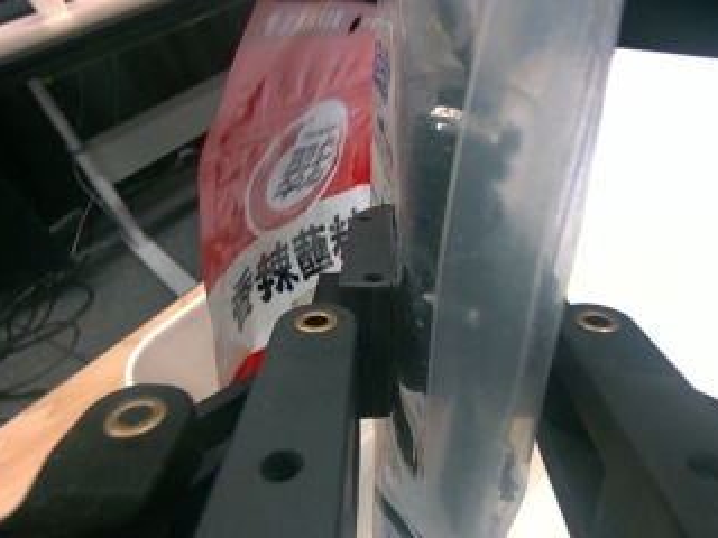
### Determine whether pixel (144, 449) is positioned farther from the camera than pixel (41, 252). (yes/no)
no

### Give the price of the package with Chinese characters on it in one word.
Unknown; the photo doesn't show its price.

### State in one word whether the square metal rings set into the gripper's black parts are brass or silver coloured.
Brass, though the rings are round, not square.

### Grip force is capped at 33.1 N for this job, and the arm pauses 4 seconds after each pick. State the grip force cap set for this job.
The grip force is capped at 33.1 N.

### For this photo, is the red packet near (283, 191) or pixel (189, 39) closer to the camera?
the red packet near (283, 191)

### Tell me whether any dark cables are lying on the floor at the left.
Yes, there are cables.

